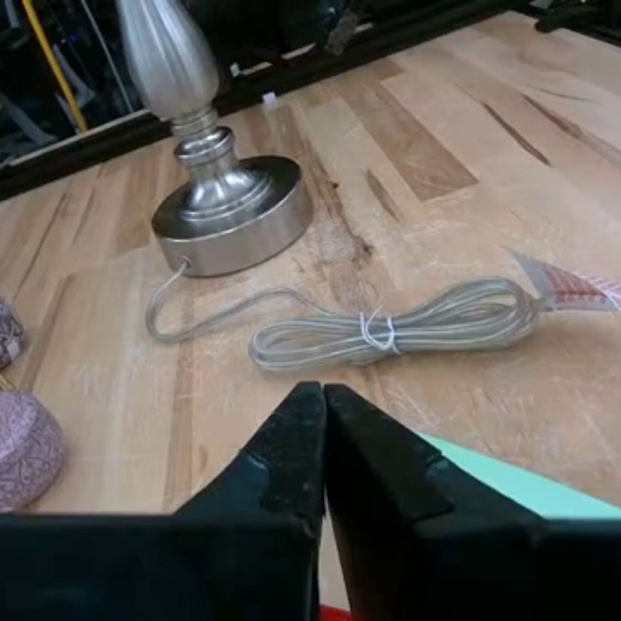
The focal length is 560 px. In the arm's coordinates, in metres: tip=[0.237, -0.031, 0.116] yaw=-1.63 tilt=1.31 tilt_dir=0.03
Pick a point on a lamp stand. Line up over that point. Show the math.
Lamp stand: pixel (219, 181)
Spot straight below the gripper: below the picture
Offset right in the picture ≈ -0.072 m
Offset up in the picture ≈ 0.327 m
Picture right, in the arm's axes = (cos(yaw), sin(yaw)) = (cos(-1.63), sin(-1.63)) = (-0.059, -0.998)
Picture up, in the arm's axes = (-sin(yaw), cos(yaw)) = (0.998, -0.059)
Move = offset right × picture right + offset up × picture up = -0.072 × (-0.059, -0.998) + 0.327 × (0.998, -0.059) = (0.331, 0.053) m
Goal = tip + move = (0.237, -0.031) + (0.331, 0.053) = (0.568, 0.022) m
Length of the move = √(0.331² + 0.053²) = 0.335 m
Already lined up (within 0.02 m)? 0.335 ≥ 0.02, so no
